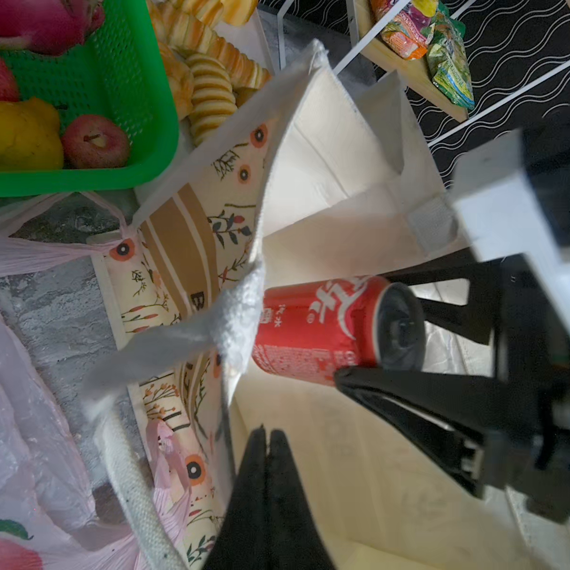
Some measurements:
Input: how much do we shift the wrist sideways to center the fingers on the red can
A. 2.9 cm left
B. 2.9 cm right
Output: B
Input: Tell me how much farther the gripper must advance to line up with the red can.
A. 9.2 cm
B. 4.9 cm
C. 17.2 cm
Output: A
